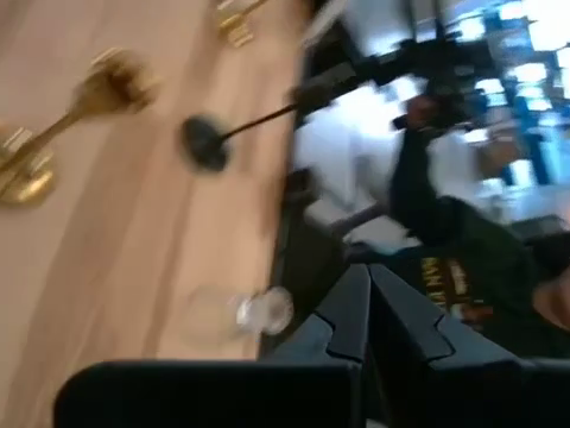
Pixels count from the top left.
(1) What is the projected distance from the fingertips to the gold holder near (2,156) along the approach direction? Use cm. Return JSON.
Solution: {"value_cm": 16.0}
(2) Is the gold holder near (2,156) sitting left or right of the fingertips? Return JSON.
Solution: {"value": "left"}
